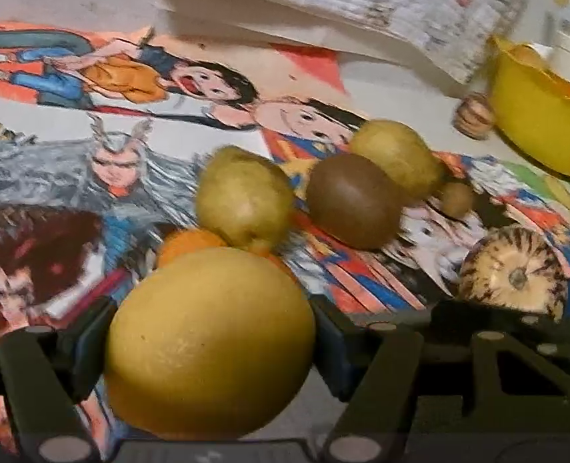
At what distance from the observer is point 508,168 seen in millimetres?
483

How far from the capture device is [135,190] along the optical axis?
0.901 ft

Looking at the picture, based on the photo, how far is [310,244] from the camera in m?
0.293

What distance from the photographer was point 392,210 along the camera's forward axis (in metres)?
0.287

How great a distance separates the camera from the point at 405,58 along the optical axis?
1.762ft

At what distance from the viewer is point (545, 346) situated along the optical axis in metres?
0.143

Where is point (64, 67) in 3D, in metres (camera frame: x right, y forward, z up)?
(-0.175, 0.351, 0.131)

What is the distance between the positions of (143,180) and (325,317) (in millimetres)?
188

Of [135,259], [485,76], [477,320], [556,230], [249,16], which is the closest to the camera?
[477,320]

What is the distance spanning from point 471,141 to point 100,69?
38.4 centimetres

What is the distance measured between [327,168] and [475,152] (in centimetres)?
27.6

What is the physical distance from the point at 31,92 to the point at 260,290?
0.281 m

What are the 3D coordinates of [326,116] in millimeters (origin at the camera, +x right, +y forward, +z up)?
(39, 443, 104)

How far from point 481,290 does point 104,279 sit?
0.553 feet

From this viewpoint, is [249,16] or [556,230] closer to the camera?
[556,230]

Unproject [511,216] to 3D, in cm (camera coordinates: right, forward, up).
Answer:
(20.1, 40.3, 0.9)

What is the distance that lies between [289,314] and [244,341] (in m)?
0.015

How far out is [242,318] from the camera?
0.116 metres

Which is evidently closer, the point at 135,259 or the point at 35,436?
the point at 35,436

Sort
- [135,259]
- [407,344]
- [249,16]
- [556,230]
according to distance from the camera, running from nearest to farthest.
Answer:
[407,344] → [135,259] → [556,230] → [249,16]

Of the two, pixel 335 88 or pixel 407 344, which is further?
pixel 335 88

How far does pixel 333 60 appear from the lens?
0.513m

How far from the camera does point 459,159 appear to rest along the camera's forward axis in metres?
0.454
